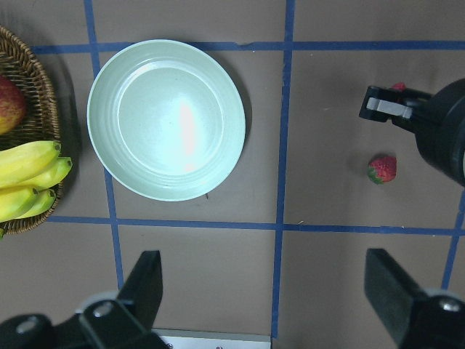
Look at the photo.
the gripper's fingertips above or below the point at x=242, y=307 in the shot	Above
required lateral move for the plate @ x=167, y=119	Left
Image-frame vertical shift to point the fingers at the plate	Up
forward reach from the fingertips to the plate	28.5cm
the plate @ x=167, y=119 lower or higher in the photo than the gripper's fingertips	Higher
